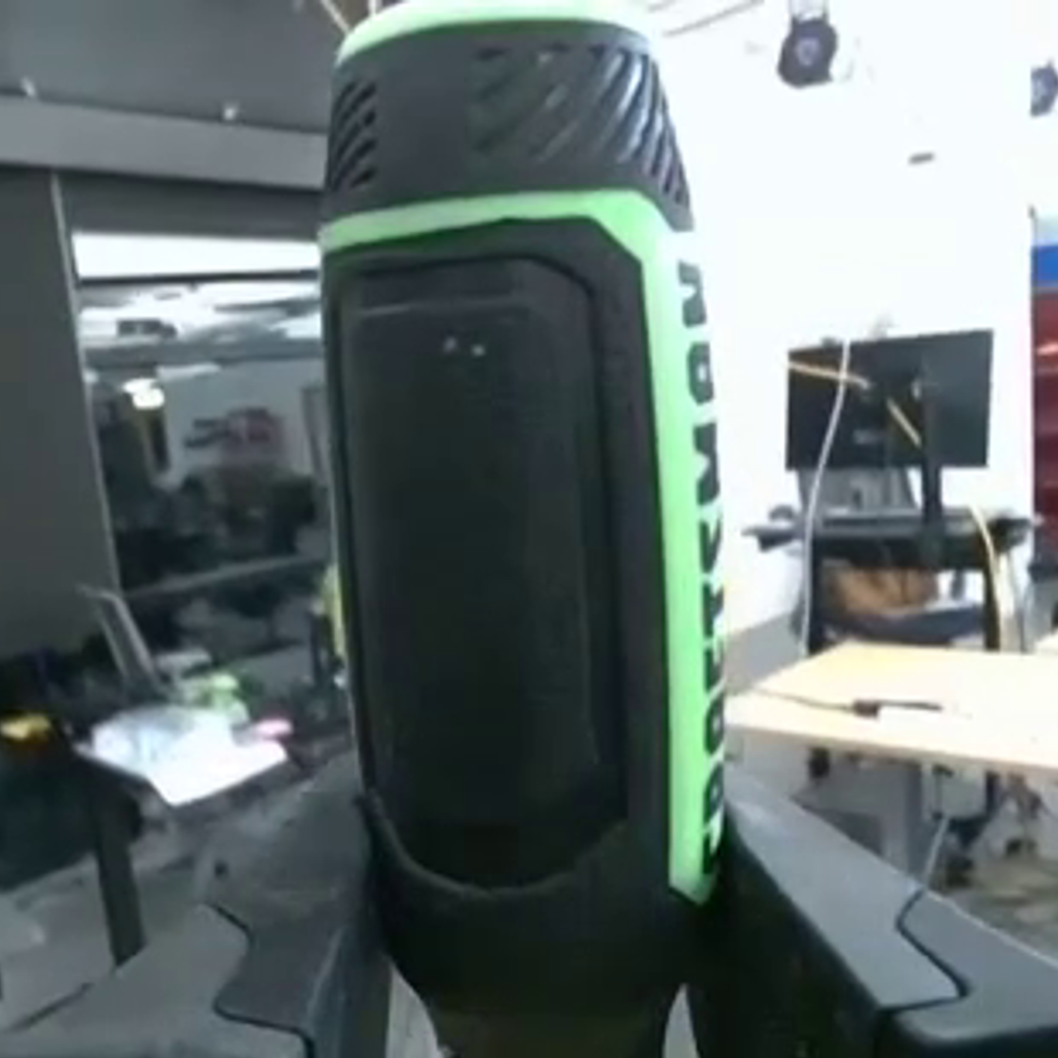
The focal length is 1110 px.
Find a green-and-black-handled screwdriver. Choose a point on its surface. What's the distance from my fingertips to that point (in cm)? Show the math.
Where the fingertips would meet: at (537, 805), depth ≈ 10.9 cm
Green-and-black-handled screwdriver: at (520, 356), depth ≈ 8.3 cm
Forward = object depth − fingertip depth = 8.3 − 10.9 = -2.6 cm
Right of the fingertips ≈ -0.4 cm
Down from the fingertips ≈ -3.8 cm
Distance = √(forward² + right² + down²) = √((-2.6)² + (-0.4)² + (-3.8)²) = 4.6 cm
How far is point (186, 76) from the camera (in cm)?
350.9
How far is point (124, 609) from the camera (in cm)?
341.1
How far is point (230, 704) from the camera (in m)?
2.50
